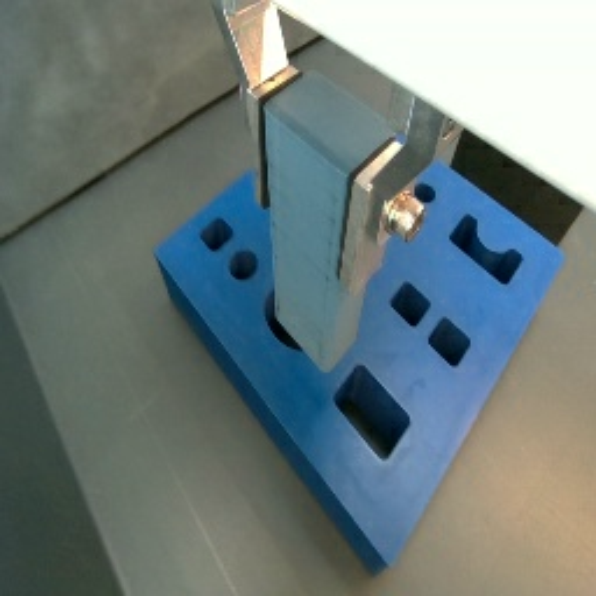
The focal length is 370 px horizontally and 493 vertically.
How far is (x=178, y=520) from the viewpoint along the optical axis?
0.242 metres

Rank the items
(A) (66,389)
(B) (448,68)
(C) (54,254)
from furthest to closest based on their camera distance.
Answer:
(C) (54,254) > (A) (66,389) > (B) (448,68)

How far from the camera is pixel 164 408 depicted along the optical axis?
276 mm

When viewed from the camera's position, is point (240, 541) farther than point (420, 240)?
No

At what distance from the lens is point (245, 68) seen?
12.7 cm

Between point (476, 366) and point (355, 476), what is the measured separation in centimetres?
9.9

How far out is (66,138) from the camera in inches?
14.31

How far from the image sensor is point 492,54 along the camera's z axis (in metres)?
0.065

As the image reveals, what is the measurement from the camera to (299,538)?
0.237 metres

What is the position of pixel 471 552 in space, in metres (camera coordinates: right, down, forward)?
(0.116, 0.122, 0.233)

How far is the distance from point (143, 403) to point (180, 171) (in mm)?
199

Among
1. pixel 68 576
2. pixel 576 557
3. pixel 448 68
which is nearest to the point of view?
pixel 448 68

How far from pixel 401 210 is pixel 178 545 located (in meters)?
0.216

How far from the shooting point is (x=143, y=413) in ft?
0.900

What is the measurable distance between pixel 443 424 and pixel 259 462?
125 millimetres

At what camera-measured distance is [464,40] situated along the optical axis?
0.222 ft

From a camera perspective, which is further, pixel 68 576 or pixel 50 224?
pixel 50 224

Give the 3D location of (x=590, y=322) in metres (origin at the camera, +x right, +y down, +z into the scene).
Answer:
(0.255, 0.014, 0.308)

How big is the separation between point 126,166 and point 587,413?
456mm

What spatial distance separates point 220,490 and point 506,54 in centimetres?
24.4

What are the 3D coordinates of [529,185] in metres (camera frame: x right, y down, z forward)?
(0.221, -0.080, 0.334)

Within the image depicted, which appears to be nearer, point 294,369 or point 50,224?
point 294,369

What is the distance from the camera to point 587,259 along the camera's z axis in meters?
0.338
